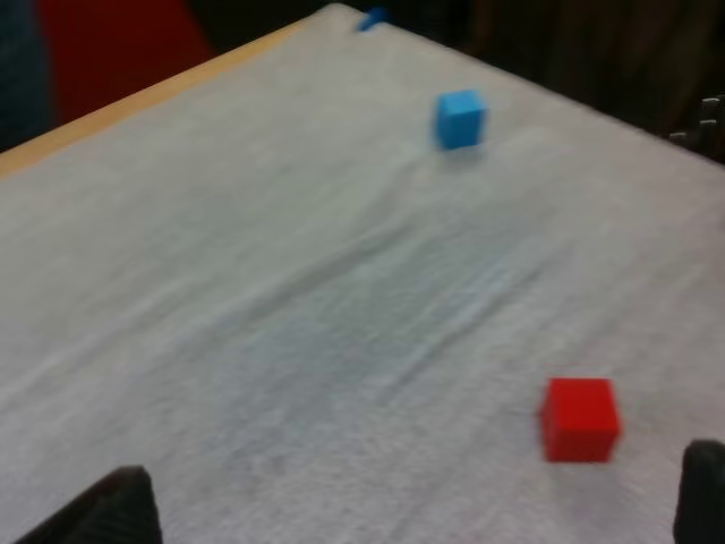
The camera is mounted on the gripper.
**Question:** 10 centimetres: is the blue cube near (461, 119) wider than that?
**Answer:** no

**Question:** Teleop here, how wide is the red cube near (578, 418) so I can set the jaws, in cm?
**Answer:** 4.9

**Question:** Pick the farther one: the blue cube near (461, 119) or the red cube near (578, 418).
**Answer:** blue cube

